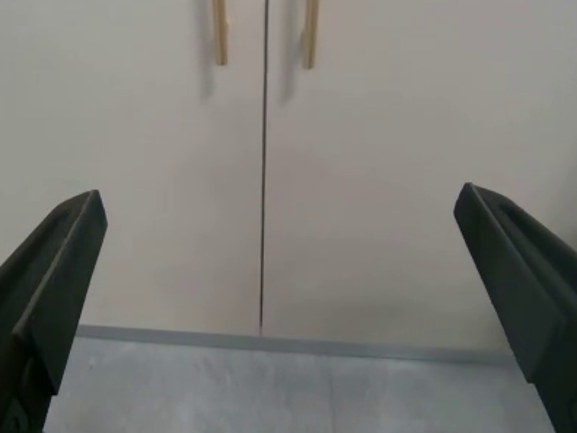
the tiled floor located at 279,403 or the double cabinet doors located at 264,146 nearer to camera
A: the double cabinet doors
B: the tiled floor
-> A
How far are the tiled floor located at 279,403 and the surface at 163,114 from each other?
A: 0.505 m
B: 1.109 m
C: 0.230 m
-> A
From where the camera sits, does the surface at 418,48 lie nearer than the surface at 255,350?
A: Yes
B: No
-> A
